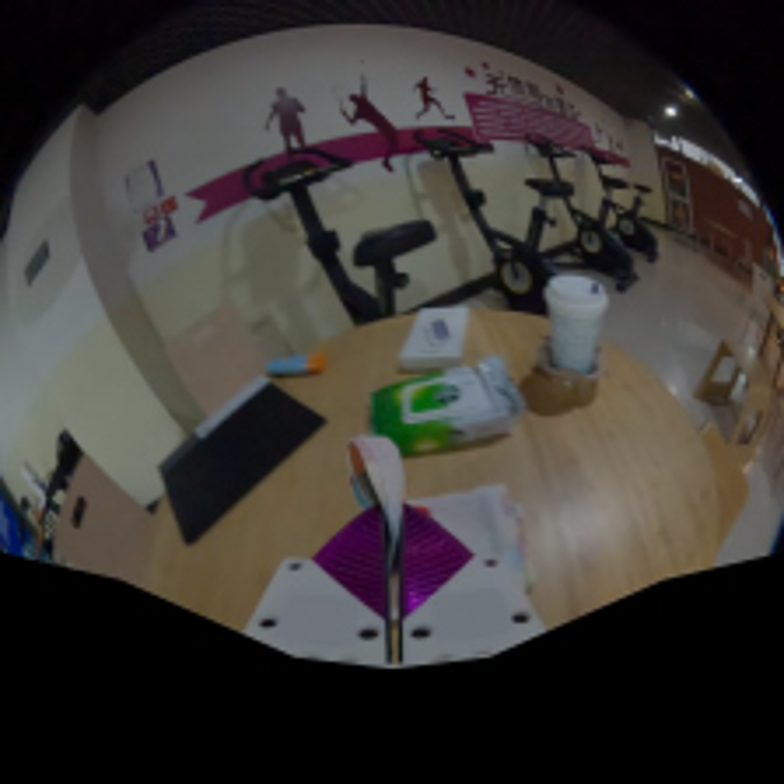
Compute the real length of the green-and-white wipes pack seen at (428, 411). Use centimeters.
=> 20.4
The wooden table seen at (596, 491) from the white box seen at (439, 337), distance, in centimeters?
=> 38.9
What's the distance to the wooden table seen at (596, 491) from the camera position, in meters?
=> 0.287
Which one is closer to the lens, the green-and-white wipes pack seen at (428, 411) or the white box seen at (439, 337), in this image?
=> green-and-white wipes pack
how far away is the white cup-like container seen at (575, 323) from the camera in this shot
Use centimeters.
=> 34.6
